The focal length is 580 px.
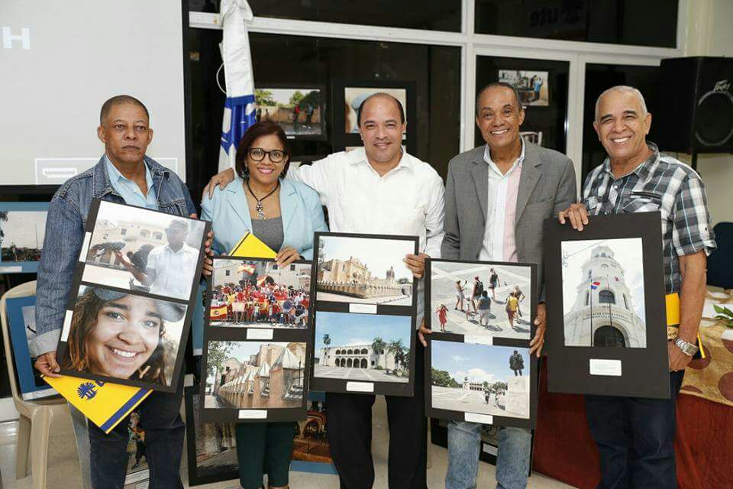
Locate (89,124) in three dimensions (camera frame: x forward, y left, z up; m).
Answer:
(3.49, 1.66, 0.72)

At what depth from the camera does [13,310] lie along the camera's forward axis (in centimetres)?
297

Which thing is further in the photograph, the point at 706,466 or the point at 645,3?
the point at 645,3

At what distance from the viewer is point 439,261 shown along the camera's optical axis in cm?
219

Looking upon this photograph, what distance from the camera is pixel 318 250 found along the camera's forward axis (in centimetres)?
222

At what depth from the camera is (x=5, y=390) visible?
12.4 feet

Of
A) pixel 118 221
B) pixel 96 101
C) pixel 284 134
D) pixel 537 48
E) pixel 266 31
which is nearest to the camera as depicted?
pixel 118 221

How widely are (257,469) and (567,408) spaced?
1537 mm

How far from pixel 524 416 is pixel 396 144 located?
1158mm

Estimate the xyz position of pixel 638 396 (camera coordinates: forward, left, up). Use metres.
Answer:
(2.05, -0.96, -0.54)

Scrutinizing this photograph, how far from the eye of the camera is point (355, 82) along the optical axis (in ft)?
10.5

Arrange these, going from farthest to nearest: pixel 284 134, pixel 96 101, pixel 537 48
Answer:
pixel 537 48 > pixel 96 101 > pixel 284 134

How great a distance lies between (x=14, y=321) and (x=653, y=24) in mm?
5542

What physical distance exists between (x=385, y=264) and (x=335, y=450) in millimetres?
825

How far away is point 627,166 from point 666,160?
0.13 meters

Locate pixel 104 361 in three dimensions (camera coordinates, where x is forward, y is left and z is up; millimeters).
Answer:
(2045, 922, -409)

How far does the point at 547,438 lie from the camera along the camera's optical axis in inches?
119

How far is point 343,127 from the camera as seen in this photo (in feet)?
10.4

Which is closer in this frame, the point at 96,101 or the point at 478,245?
the point at 478,245

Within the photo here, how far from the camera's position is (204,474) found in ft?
9.61

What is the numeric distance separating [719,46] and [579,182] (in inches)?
69.0

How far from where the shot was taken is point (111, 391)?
207 centimetres

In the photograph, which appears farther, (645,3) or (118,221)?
(645,3)
